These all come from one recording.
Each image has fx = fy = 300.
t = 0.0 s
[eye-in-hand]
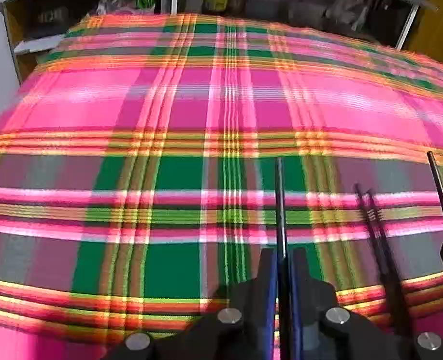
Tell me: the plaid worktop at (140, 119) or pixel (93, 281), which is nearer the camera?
pixel (93, 281)
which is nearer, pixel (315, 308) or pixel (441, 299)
pixel (315, 308)
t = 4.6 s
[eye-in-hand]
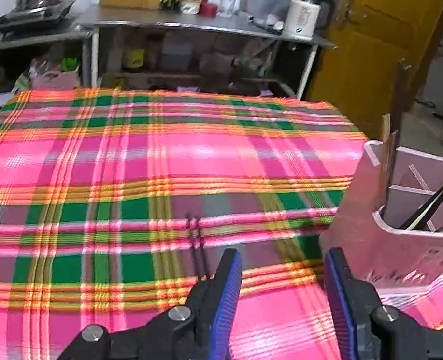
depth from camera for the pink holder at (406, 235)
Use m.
0.214
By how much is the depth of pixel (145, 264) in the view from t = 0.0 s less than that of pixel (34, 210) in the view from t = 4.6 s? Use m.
0.135
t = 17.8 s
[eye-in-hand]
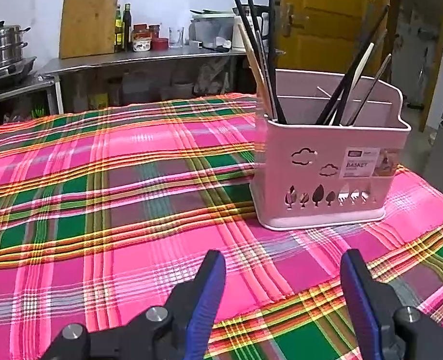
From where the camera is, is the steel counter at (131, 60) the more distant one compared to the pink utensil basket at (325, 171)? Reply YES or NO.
YES
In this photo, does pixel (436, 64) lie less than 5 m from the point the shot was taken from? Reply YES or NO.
YES
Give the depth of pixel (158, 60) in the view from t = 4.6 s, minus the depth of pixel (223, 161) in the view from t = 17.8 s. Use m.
1.034
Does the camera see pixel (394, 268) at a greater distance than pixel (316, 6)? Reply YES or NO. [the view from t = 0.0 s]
NO
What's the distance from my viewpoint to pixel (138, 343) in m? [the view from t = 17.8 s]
0.066
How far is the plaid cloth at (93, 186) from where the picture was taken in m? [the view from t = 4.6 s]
0.353
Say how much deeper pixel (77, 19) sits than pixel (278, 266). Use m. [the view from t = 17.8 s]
1.038
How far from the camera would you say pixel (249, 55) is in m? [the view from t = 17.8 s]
0.232
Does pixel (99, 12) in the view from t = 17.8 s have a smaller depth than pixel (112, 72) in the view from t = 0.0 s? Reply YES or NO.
NO
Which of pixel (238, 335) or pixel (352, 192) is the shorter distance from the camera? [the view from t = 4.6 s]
pixel (238, 335)
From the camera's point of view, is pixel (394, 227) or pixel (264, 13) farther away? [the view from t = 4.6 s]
pixel (264, 13)
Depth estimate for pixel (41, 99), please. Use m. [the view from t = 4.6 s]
0.505
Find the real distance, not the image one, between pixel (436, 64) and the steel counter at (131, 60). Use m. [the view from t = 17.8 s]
2.745
